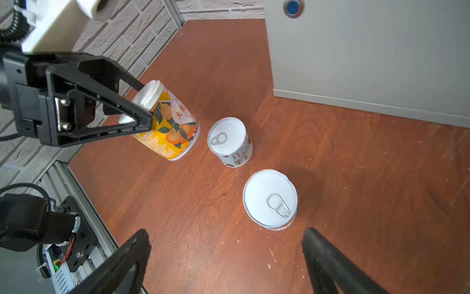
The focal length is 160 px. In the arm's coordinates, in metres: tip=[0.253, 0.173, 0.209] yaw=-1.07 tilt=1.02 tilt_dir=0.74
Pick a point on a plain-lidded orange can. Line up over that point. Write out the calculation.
Plain-lidded orange can: pixel (172, 136)
Spot straight below the gripper: (269, 239)
Error right in the image ≈ -0.074 m
Error up in the image ≈ 0.096 m
Image right, in the arm's axes = (cos(yaw), sin(yaw)) = (cos(-1.07), sin(-1.07)) = (0.480, -0.877)
Image up, in the arm's axes = (-sin(yaw), cos(yaw)) = (0.877, 0.480)
Move = error right × image right + error up × image up = -0.074 × (0.480, -0.877) + 0.096 × (0.877, 0.480) = (0.049, 0.111) m
New position = tip + move = (0.253, 0.173) + (0.049, 0.111) = (0.302, 0.284) m
Length of the move = √(0.049² + 0.111²) = 0.121 m
Lined up before the move (within 0.02 m)? 0.121 ≥ 0.02, so no
